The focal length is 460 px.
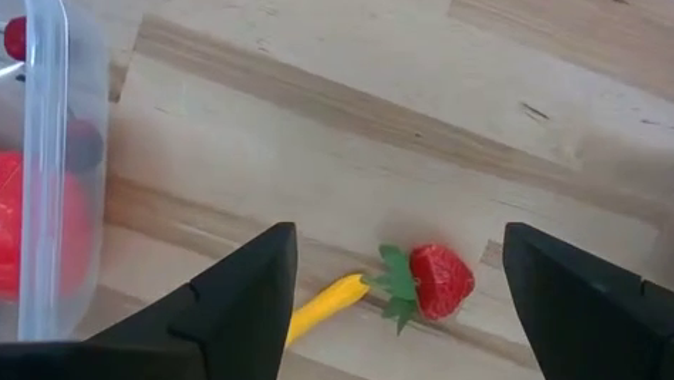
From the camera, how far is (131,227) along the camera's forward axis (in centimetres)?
23.0

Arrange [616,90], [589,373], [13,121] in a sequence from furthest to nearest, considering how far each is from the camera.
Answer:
[13,121] > [616,90] > [589,373]

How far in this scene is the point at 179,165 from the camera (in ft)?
0.729

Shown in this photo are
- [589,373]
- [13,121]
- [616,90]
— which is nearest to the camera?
[589,373]

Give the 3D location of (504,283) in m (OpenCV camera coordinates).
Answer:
(0.080, 0.045, 0.220)

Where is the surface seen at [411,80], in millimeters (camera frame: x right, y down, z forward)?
(34, -49, 206)

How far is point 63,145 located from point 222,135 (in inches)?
2.83

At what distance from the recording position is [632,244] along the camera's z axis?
0.210m

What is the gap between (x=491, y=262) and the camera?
218 millimetres

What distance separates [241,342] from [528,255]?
0.058 metres

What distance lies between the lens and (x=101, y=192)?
0.747 ft

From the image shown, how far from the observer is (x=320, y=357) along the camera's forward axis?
235 mm

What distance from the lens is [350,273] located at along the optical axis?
22.5cm

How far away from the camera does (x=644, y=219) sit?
20.8cm

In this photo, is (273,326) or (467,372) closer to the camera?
(273,326)

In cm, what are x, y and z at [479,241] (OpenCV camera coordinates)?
(6.8, 2.4, 21.7)

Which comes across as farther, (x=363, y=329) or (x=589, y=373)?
(x=363, y=329)

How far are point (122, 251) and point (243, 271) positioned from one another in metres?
0.177

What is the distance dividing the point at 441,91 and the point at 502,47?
1.31 inches

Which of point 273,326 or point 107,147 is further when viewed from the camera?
point 107,147

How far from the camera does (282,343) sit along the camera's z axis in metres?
0.094

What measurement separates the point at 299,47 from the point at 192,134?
64mm

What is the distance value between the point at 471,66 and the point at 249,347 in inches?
6.60
